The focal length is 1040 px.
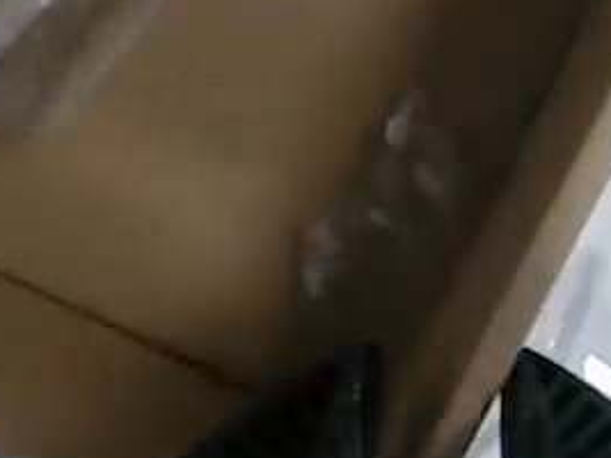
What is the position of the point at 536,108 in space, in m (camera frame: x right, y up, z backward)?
(0.035, 0.018, -0.157)

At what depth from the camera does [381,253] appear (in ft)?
0.54

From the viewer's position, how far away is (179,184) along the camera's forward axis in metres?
0.17

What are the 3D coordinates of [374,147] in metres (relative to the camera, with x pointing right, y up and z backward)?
(0.011, 0.013, -0.162)

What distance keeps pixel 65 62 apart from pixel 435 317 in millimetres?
69

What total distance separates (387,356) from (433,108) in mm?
39

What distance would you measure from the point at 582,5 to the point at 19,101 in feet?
0.29

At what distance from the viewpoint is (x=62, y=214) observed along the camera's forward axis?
0.553 ft

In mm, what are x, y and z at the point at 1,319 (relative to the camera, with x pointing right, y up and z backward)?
(-45, -14, -162)

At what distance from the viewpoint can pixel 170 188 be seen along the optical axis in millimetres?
166

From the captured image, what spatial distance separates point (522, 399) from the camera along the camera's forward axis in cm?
12.1

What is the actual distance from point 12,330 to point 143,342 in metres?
0.02

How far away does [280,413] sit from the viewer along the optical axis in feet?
0.40

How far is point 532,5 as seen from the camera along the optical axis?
15.6cm

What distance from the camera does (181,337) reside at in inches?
6.63

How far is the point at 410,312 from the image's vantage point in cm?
16.4
